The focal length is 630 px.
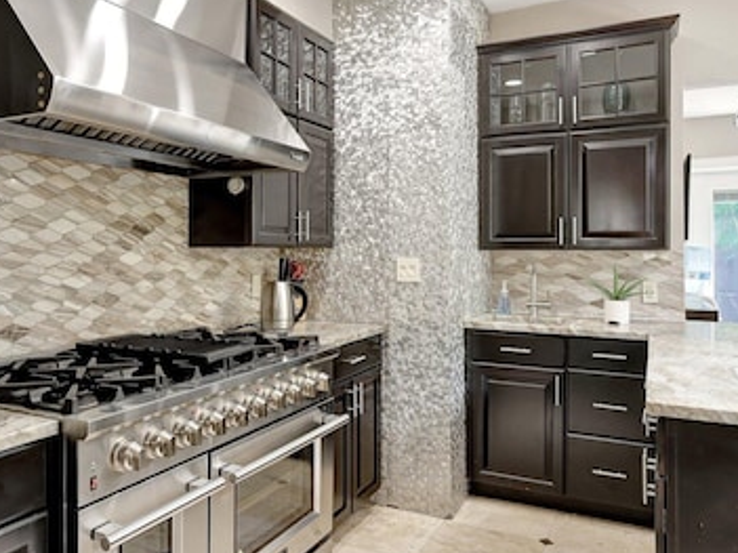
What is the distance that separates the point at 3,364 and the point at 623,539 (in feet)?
9.40

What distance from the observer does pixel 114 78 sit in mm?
1673

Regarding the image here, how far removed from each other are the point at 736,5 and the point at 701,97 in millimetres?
815

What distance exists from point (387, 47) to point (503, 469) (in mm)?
2370

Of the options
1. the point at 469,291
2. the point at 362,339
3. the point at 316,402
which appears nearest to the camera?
the point at 316,402

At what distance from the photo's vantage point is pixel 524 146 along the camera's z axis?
3.76 m

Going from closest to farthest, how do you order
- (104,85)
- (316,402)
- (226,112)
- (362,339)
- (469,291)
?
1. (104,85)
2. (226,112)
3. (316,402)
4. (362,339)
5. (469,291)

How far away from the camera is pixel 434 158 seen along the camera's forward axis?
330 cm

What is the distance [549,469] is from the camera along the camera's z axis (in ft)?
11.4

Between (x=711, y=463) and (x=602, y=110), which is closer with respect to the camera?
(x=711, y=463)

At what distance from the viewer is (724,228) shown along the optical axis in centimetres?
548

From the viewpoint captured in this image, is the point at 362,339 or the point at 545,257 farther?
the point at 545,257

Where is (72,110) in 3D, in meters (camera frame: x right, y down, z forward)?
(-0.75, -0.42, 1.51)

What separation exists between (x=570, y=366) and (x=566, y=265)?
0.79 m

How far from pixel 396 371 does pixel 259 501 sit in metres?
1.34

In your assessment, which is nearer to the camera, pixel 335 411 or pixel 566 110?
pixel 335 411

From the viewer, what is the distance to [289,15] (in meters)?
3.00

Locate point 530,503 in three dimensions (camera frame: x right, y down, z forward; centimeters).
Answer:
(86, 122, 358)

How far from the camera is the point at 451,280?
11.0 feet

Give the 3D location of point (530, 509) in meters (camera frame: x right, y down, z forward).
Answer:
(0.85, 1.24, 3.53)

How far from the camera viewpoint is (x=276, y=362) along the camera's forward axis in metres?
2.26

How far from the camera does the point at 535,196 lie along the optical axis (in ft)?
12.3

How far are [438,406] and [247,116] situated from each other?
6.13ft
